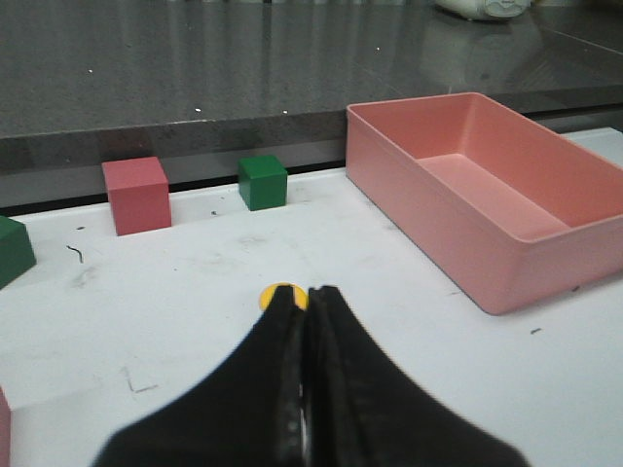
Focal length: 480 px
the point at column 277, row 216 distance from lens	58.7 centimetres
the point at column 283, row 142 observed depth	63.9 centimetres
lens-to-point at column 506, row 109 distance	69.2 centimetres
